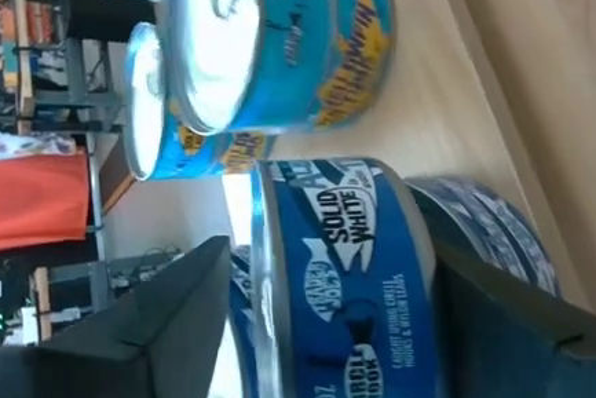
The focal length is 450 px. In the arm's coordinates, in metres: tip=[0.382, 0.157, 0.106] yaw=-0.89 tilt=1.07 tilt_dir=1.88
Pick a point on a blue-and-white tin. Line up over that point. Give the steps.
Blue-and-white tin: pixel (346, 288)
Where the gripper would land: (573, 226)
Gap right in the picture ≈ 0.023 m (as if seen from straight overhead; perspective puts the point's pixel left of the landing spot)
Gap up in the picture ≈ 0.000 m
Picture right, in the arm's axes = (cos(yaw), sin(yaw)) = (cos(-0.89), sin(-0.89)) = (0.629, -0.777)
Picture up, in the arm's axes = (-sin(yaw), cos(yaw)) = (0.777, 0.629)
Move = gap right × picture right + gap up × picture up = 0.023 × (0.629, -0.777) + 0.000 × (0.777, 0.629) = (0.014, -0.018) m
New position = tip + move = (0.382, 0.157) + (0.014, -0.018) = (0.396, 0.139) m
Length of the move = √(0.014² + (-0.018)²) = 0.023 m
Lined up to begin with (within 0.02 m)? 0.023 ≥ 0.02, so no
